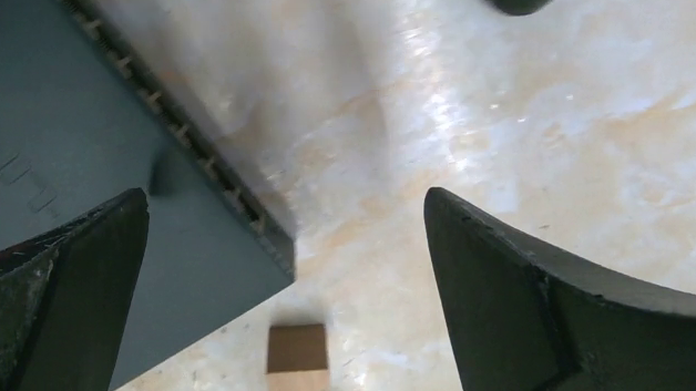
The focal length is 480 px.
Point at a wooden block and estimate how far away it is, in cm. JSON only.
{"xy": [296, 370], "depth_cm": 18.4}
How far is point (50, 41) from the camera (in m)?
0.14
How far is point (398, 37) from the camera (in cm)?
16.6
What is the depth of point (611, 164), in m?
0.18
